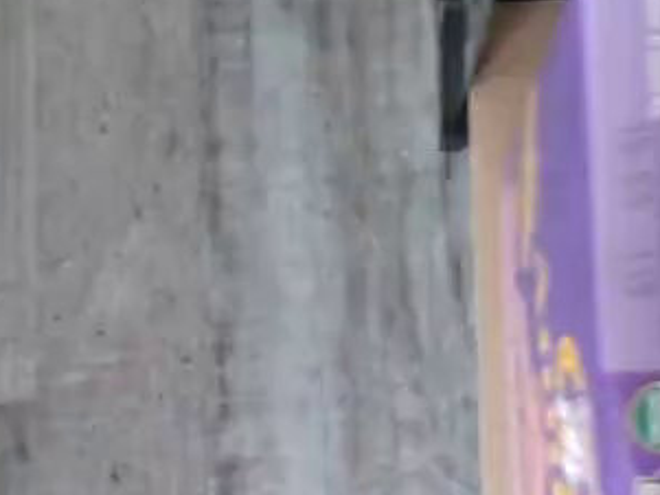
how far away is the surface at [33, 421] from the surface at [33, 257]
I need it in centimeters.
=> 6 cm
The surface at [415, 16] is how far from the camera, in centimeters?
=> 47 cm
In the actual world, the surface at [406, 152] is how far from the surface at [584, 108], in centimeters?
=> 28 cm
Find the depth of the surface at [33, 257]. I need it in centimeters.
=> 46 cm
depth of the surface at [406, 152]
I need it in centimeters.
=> 46 cm
